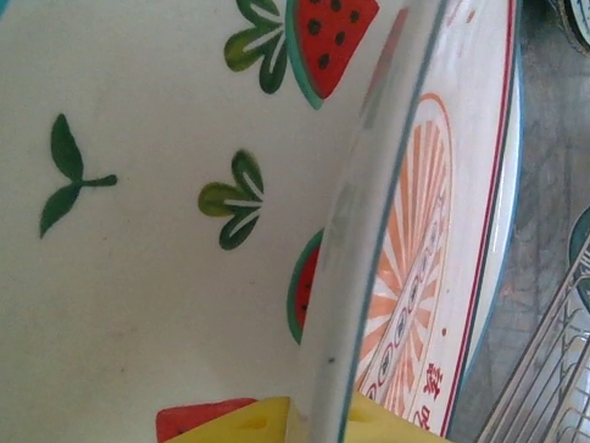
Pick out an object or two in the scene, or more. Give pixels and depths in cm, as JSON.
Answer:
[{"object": "watermelon-print plate", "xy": [103, 255], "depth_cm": 9.6}]

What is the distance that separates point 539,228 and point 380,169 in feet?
0.96

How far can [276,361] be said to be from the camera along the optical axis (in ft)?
0.46

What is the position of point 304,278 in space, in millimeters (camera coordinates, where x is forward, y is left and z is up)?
(143, -3, -17)

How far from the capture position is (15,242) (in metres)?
0.08

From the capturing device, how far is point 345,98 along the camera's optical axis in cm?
14.0

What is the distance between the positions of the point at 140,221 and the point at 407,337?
98 mm

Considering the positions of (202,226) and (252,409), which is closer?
(252,409)

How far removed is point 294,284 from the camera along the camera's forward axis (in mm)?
140

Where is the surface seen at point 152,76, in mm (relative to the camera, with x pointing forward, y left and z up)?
(96, 28, 29)

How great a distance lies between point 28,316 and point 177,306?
32 mm

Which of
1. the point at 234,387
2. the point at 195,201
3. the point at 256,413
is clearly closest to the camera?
the point at 256,413

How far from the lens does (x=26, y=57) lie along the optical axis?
8.0 cm

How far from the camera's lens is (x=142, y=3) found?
0.302 feet

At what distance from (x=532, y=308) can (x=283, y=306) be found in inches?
10.43

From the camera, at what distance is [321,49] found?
129mm

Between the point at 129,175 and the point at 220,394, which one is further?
the point at 220,394

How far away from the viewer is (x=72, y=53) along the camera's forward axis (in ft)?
0.28
